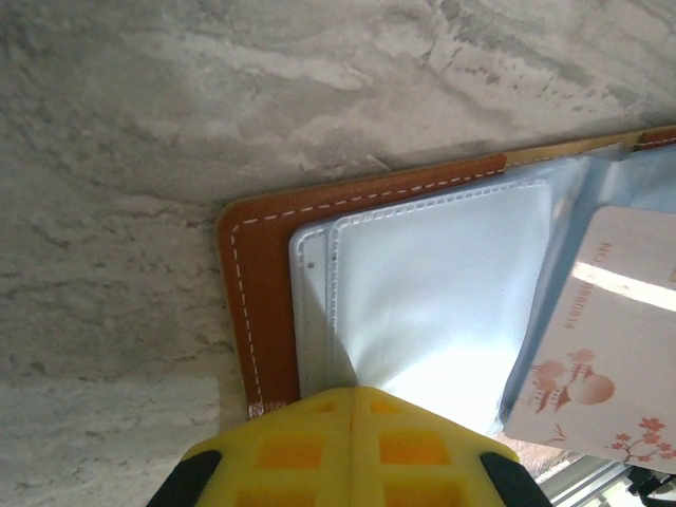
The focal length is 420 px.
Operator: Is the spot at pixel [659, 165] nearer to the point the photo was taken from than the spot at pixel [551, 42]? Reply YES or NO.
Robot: NO
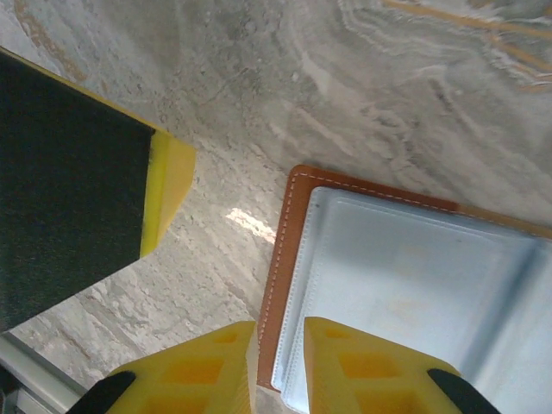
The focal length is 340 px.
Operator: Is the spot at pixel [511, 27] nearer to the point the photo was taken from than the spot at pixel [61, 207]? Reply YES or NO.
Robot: NO
